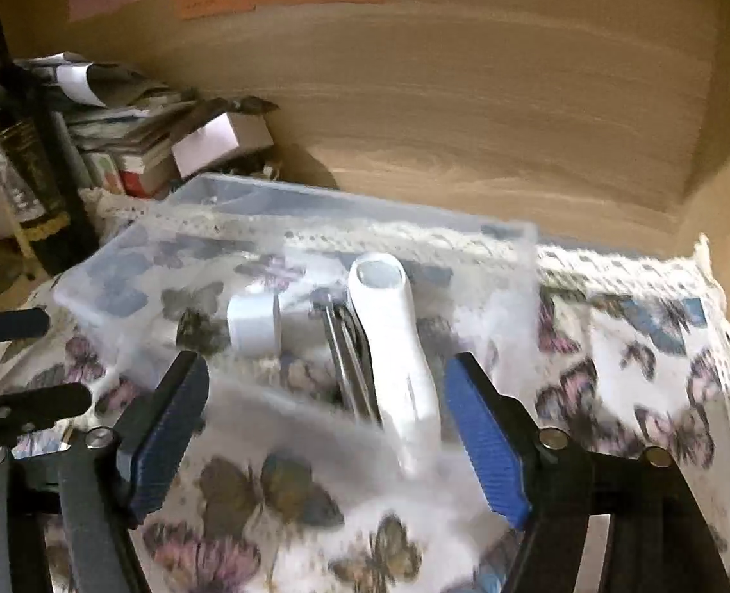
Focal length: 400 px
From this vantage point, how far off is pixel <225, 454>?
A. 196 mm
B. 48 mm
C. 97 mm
A
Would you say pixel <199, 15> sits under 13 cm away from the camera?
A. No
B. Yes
A
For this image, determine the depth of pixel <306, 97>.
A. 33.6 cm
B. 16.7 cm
A
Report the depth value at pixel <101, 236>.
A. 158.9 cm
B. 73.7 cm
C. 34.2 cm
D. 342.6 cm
C
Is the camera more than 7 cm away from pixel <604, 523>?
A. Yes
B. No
A
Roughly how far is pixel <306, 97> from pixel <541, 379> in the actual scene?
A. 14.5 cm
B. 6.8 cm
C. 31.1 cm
C
